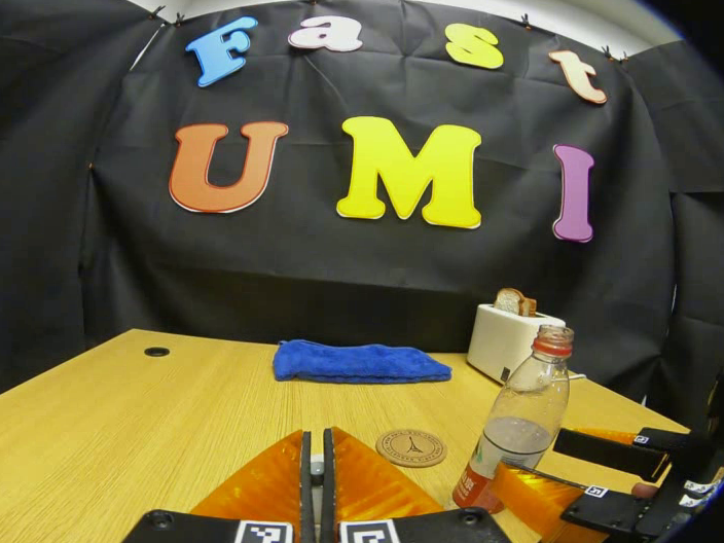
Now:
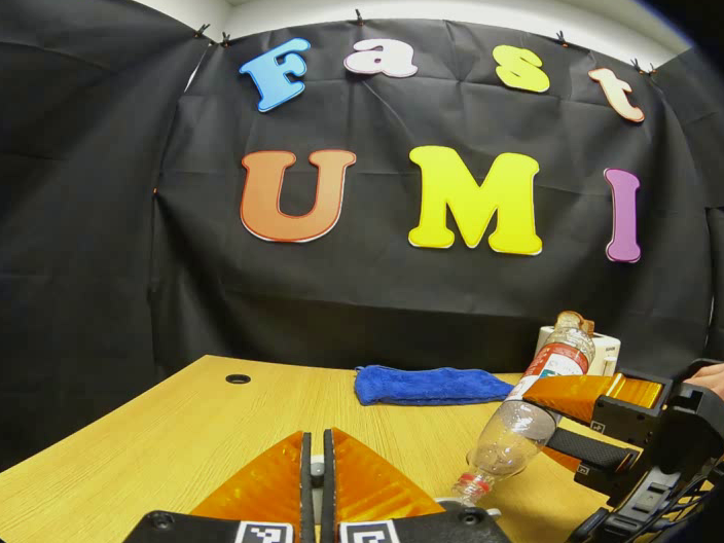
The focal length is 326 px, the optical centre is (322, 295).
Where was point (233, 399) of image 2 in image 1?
[147, 372]
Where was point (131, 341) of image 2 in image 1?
[62, 317]
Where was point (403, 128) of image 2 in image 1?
[339, 99]
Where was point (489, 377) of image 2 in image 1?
[420, 356]
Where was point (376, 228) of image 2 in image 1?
[304, 199]
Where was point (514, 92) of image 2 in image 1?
[463, 67]
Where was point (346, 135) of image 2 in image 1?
[281, 107]
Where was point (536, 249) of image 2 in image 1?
[474, 222]
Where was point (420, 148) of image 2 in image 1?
[353, 119]
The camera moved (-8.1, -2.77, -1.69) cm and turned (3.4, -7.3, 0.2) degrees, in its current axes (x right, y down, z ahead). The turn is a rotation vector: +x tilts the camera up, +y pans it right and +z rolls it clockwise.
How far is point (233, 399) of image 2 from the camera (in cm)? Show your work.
Match in image 1: (147, 372)
Lens distortion: too large to triangulate
Depth by eye ≈ 52.1 cm
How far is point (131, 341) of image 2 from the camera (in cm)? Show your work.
Match in image 1: (62, 317)
Lens distortion: too large to triangulate
Depth by eye ≈ 70.1 cm
